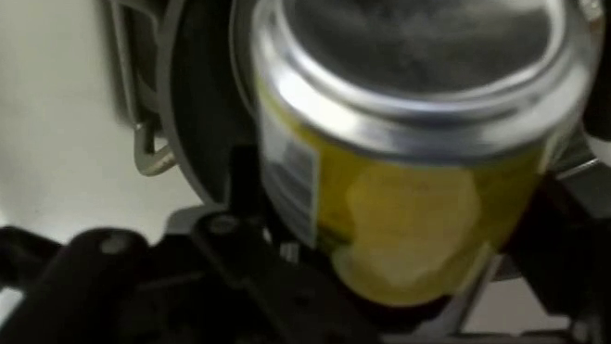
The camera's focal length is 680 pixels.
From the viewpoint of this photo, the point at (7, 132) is 10.8 inches away.
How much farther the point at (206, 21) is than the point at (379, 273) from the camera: 1.4 inches.
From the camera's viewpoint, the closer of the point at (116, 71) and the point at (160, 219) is the point at (116, 71).
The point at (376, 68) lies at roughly 4.4 inches from the camera.
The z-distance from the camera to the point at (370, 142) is 4.3 inches.
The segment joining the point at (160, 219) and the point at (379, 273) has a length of 8.3 inches.
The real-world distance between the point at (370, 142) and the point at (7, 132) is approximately 8.4 inches.
